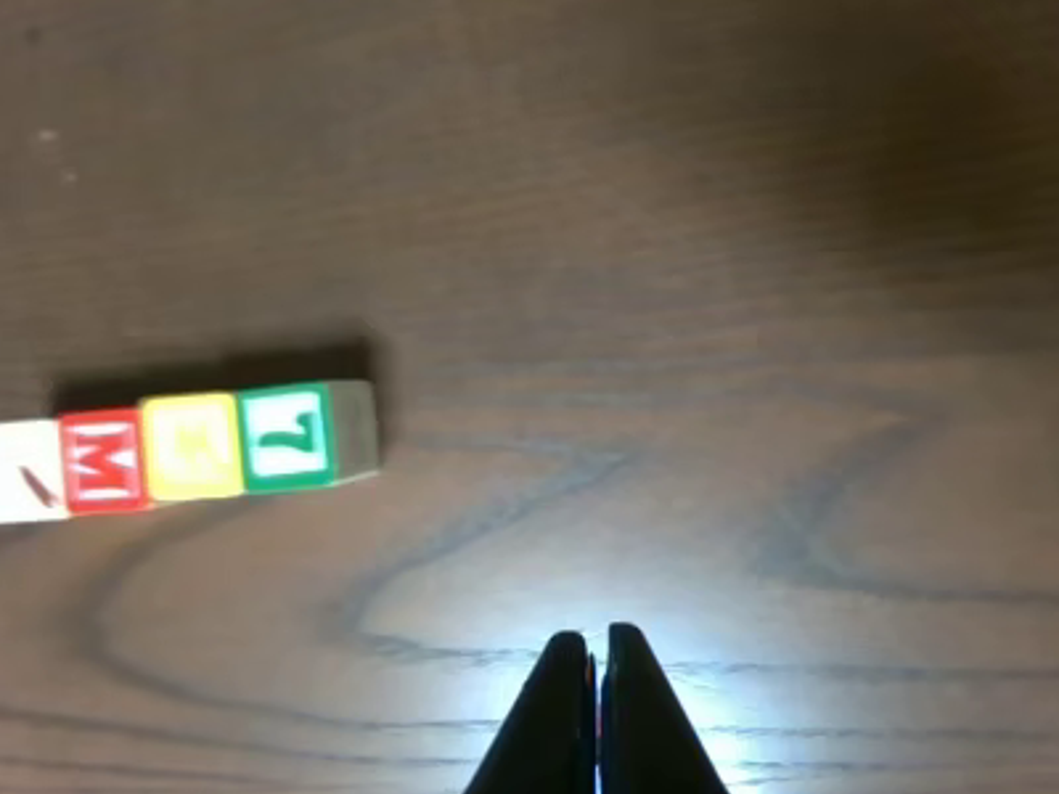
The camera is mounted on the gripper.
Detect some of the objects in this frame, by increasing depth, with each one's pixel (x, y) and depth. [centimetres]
- wooden block: [297, 435], 24.3 cm
- wooden block: [191, 443], 25.0 cm
- wooden block: [101, 448], 25.6 cm

